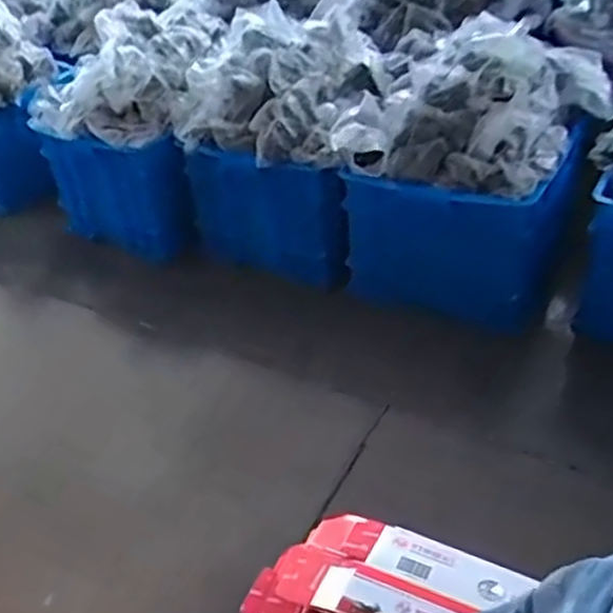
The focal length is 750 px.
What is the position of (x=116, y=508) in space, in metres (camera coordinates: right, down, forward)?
(-0.292, 0.310, 1.125)

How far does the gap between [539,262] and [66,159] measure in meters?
1.027

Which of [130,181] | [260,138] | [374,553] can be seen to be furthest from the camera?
[130,181]

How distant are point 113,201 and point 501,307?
0.869m

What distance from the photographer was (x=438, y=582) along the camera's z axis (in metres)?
0.866

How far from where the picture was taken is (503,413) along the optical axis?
60.58 inches

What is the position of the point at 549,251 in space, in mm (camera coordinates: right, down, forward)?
(426, -97, 1341)

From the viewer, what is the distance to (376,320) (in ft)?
5.010

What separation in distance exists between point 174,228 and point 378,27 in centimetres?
68.9

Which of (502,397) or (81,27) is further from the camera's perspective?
(81,27)

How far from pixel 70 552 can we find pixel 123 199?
839 mm

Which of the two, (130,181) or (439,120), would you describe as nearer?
(439,120)

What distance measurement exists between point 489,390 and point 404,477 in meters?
0.376

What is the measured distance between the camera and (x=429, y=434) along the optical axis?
1.261 meters

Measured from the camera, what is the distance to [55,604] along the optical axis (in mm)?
1032

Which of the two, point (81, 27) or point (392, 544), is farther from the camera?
point (81, 27)

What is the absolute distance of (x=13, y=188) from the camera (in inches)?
72.23

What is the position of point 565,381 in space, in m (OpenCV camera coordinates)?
(0.509, 0.149, 1.498)

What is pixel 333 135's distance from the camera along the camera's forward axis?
4.519ft

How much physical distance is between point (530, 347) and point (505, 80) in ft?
1.655

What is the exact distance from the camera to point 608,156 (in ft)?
4.183

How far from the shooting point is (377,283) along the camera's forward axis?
1478mm

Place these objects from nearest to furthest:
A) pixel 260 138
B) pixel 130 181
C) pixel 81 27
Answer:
1. pixel 260 138
2. pixel 130 181
3. pixel 81 27
